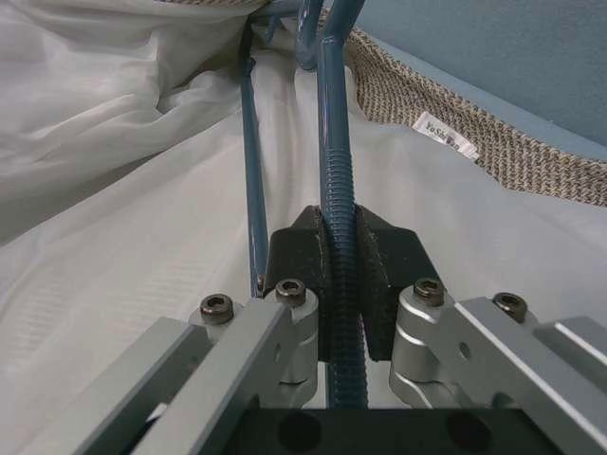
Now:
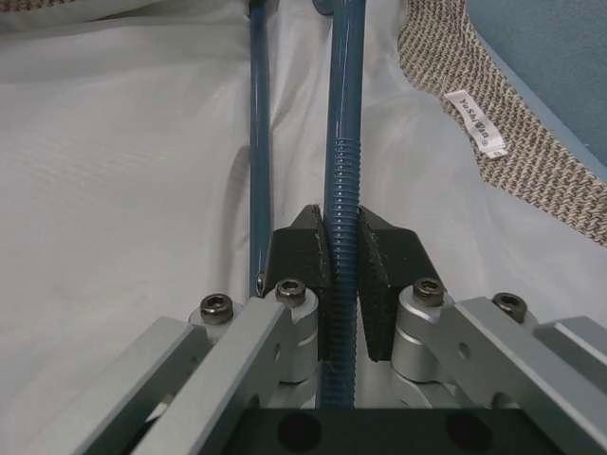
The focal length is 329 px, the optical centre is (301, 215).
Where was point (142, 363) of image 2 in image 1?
on the gripper
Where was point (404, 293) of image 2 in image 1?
on the gripper
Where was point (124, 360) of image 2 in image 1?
on the gripper
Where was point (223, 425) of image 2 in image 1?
on the gripper
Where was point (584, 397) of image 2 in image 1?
on the gripper
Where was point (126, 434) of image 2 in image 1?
on the gripper
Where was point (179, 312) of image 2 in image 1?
hidden
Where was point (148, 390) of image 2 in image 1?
on the gripper
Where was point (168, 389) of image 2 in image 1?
on the gripper
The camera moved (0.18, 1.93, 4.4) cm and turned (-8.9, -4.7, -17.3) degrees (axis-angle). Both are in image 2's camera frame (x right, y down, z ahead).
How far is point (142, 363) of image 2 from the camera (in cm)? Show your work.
Match in image 1: it moves with the camera, so can't triangulate
Depth ≈ 8.1 cm
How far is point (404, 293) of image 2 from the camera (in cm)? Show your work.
Match in image 1: it moves with the camera, so can't triangulate
Depth ≈ 11.1 cm
